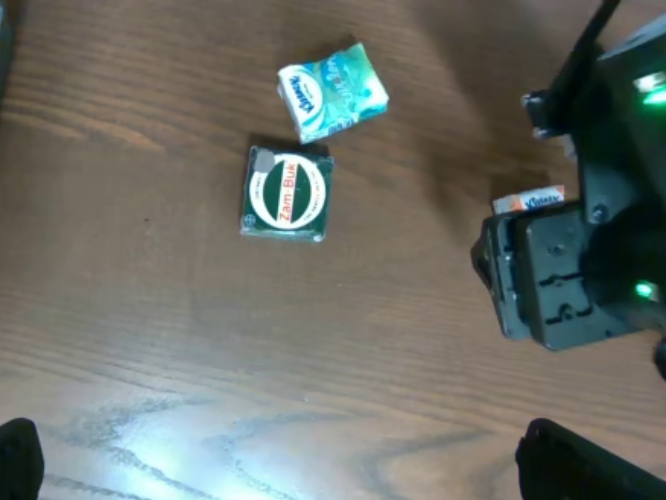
For a two-finger grasp, how wide is the teal-and-white sachet? Answer: I'd say 69 mm.
